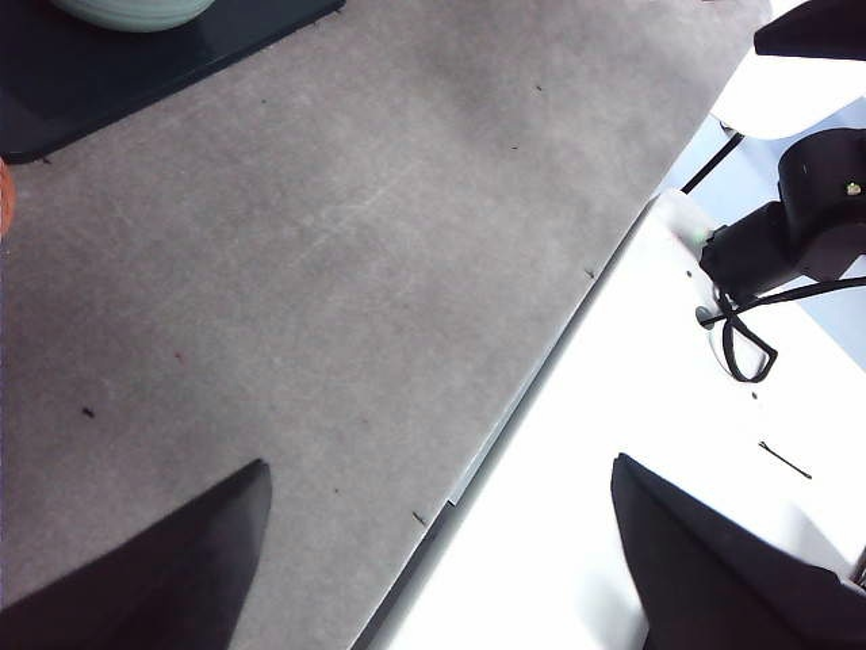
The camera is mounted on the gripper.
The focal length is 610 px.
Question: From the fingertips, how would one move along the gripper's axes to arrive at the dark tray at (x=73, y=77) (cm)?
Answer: Left by 18.3 centimetres, up by 7.9 centimetres and forward by 22.1 centimetres.

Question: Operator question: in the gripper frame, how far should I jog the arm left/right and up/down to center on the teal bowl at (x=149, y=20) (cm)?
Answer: Left by 14.6 centimetres and up by 10.5 centimetres.

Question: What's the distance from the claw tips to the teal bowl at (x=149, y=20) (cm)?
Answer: 29.3 centimetres.

